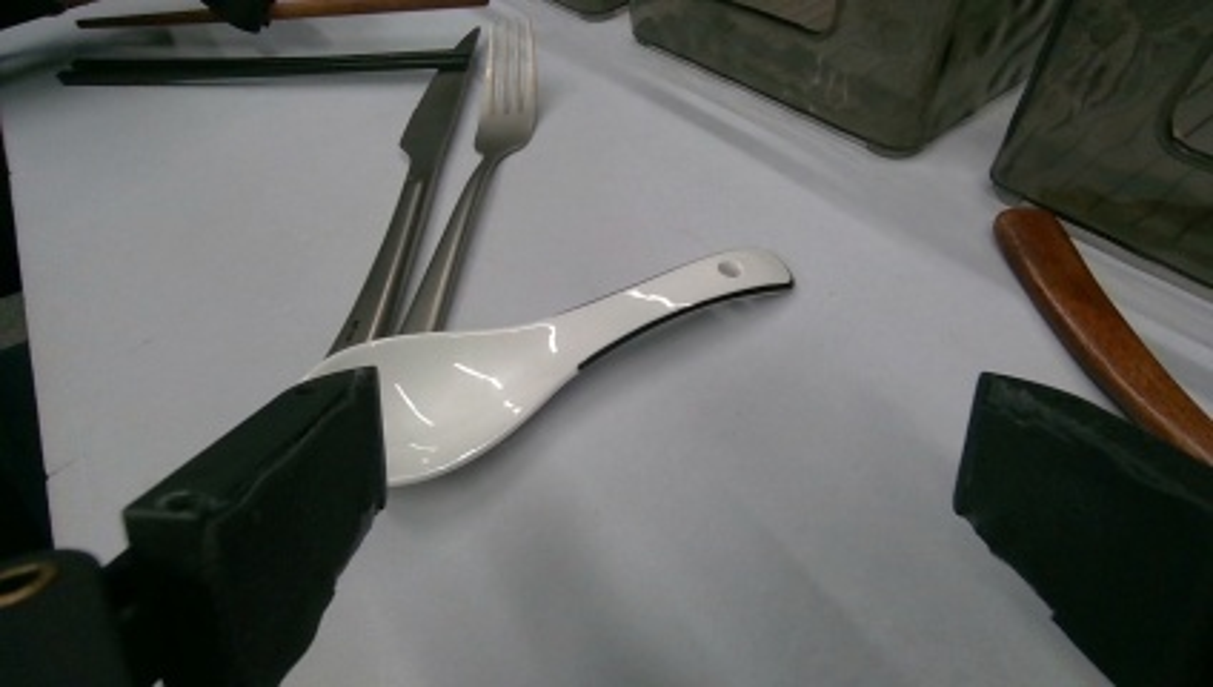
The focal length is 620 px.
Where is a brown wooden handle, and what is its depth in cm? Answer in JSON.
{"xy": [1097, 324], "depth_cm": 14.9}
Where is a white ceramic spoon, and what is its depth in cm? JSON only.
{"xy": [530, 353], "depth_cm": 15.7}
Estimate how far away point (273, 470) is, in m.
0.06
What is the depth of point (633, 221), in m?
0.20
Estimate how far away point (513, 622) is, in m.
0.13
